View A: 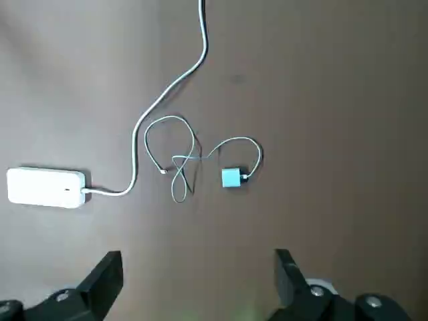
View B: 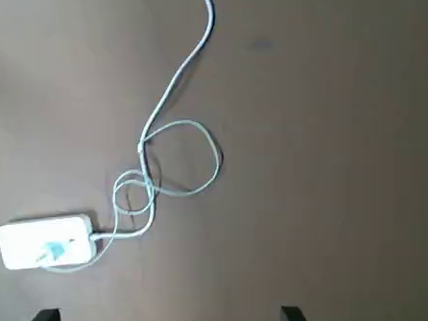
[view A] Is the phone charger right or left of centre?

left

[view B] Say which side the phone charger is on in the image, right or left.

left

